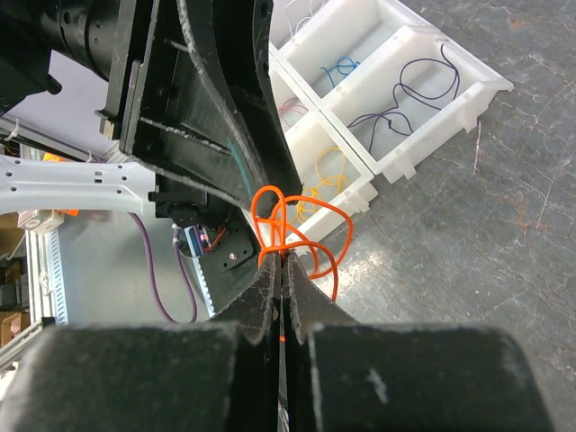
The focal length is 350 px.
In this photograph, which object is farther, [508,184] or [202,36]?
[508,184]

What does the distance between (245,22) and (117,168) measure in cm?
31.9

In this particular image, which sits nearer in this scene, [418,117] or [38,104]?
[418,117]

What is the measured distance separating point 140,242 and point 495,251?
57.9 cm

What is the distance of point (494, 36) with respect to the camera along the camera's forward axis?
1.462 feet

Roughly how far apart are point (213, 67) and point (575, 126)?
41.3 centimetres

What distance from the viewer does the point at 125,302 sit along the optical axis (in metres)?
0.643

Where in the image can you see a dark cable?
(407, 83)

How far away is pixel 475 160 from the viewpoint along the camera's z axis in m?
0.421

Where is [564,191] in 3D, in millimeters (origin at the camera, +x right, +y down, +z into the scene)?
(297, -27, 371)

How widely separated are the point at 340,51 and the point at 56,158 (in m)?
0.601

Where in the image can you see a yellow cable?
[321, 171]

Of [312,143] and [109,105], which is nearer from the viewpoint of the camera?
[109,105]

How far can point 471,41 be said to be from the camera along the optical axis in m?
0.459

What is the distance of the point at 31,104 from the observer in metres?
0.630

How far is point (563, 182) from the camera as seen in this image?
374mm

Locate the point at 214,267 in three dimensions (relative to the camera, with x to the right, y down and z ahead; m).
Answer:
(-0.115, 0.082, 0.565)

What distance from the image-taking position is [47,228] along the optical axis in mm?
789

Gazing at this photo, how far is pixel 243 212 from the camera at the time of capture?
0.544 m

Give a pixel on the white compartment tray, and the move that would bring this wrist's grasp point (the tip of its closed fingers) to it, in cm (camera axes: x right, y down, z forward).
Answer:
(396, 164), offset (12.9, -7.8, 25.5)

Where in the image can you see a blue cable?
(343, 65)
